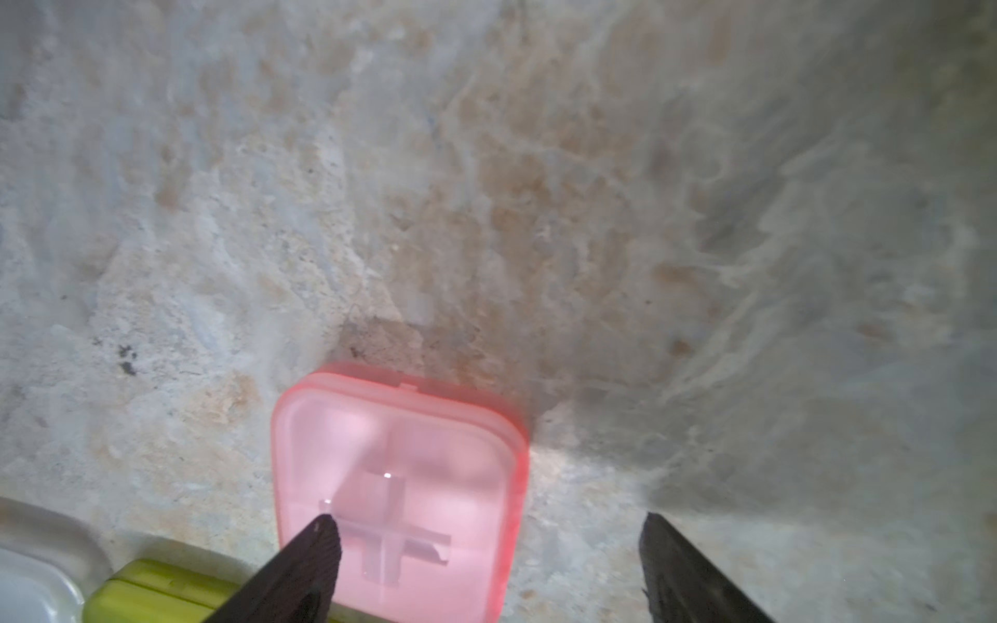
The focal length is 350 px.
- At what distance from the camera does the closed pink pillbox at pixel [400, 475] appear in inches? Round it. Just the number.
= 4
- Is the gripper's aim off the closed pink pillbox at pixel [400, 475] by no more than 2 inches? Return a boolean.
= true
